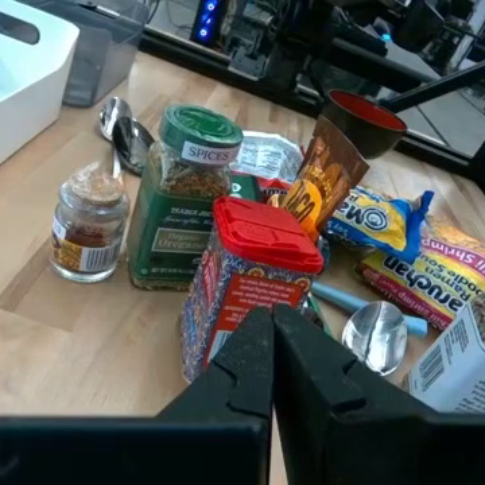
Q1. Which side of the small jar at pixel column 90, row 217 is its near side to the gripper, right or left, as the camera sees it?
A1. right

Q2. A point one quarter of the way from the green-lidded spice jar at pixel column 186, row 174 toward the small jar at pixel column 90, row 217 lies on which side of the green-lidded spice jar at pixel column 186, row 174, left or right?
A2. left

